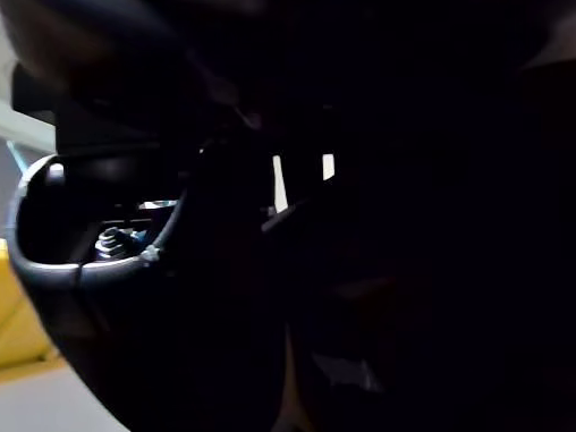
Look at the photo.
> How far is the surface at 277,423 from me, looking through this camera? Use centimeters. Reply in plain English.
I'd estimate 9.1 cm.
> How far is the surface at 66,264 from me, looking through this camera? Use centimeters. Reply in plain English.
I'd estimate 6.2 cm.
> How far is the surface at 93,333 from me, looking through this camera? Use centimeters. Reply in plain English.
I'd estimate 6.2 cm.
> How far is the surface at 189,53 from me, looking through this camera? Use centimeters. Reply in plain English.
I'd estimate 5.5 cm.
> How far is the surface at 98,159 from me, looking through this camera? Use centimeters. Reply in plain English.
I'd estimate 7.4 cm.
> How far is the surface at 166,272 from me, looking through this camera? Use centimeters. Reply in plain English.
I'd estimate 6.1 cm.
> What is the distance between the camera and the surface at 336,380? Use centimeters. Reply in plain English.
9.5 cm from the camera.
